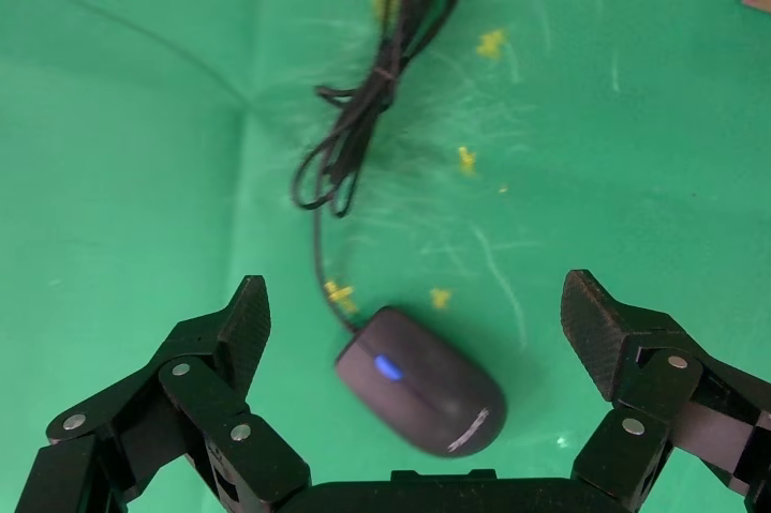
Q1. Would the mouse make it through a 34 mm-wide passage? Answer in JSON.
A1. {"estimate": false}

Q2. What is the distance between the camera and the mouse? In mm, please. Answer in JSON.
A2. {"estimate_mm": 255}

